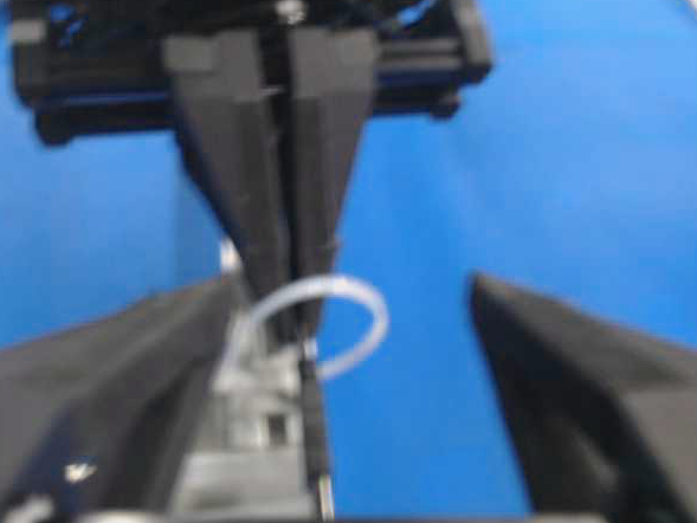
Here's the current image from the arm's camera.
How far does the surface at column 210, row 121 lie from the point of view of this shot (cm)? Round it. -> 20
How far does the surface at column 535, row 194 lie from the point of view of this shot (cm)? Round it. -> 35
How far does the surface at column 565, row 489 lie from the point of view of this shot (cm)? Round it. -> 12
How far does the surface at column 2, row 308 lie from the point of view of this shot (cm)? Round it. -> 29
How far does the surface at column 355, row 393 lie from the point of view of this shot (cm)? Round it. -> 27
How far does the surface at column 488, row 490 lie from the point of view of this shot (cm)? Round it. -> 25
